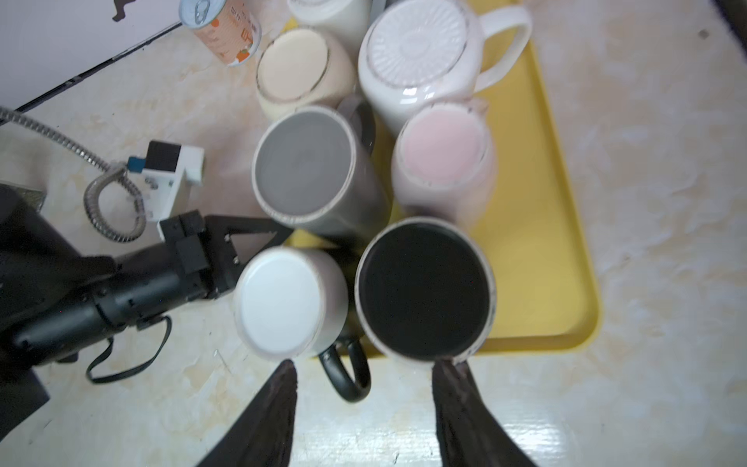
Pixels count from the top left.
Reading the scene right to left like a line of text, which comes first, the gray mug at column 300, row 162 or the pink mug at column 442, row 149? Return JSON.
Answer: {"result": "the pink mug"}
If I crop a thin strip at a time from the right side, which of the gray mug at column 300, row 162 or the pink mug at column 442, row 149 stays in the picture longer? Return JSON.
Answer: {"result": "the gray mug"}
